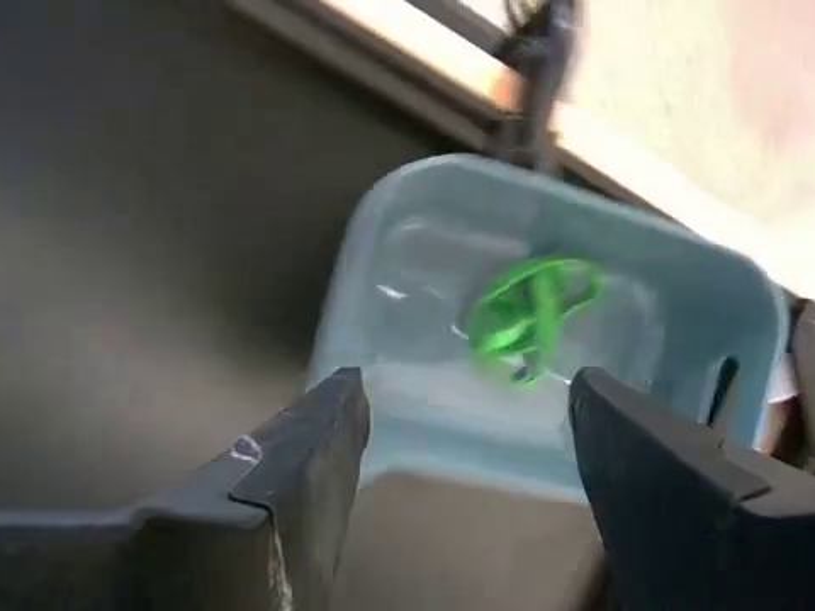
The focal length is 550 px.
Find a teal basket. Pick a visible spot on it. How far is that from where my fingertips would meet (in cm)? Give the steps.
Where the fingertips would meet: at (479, 401), depth ≈ 10.9 cm
Teal basket: at (464, 214), depth ≈ 22.0 cm
Forward = object depth − fingertip depth = 22.0 − 10.9 = 11.1 cm
Right of the fingertips ≈ 0.5 cm
Down from the fingertips ≈ -5.6 cm
Straight-line distance = √(forward² + right² + down²) = √(11.1² + 0.5² + (-5.6)²) = 12.4 cm
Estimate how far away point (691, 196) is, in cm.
25.3
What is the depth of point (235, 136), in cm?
21.9
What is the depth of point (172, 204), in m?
0.21
